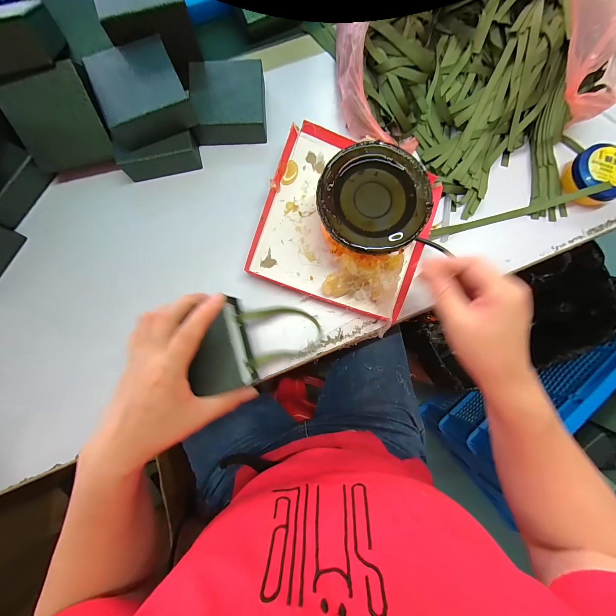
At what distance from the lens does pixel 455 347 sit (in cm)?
24.3

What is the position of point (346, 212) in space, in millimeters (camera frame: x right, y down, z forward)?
(39, -99, 277)

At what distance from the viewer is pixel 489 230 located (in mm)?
359

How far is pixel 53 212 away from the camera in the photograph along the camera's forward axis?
1.161 ft

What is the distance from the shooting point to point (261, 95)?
0.341m

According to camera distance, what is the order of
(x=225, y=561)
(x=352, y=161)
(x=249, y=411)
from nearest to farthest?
(x=225, y=561) < (x=352, y=161) < (x=249, y=411)

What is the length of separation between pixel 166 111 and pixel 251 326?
0.258 meters

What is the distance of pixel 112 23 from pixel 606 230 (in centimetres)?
64.7

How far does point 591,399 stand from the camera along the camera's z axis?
562 mm

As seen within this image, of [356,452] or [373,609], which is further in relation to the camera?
[356,452]

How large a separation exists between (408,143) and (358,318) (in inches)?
9.91

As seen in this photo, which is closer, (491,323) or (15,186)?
(491,323)

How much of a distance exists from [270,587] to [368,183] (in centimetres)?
34.0

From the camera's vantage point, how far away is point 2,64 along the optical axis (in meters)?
0.283

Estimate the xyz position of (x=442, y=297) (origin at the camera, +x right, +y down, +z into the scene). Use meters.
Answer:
(0.124, -0.010, 0.245)

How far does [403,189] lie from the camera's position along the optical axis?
28.0 cm

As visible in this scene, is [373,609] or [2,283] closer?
[373,609]

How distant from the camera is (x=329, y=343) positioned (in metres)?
0.332

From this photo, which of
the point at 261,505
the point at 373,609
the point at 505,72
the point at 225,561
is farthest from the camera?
the point at 505,72

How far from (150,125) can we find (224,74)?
0.123 metres

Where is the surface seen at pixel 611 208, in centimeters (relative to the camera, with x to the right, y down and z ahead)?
(41.2, -13.5, 36.3)

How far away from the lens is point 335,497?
23.1 cm

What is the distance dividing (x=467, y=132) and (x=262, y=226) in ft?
1.004
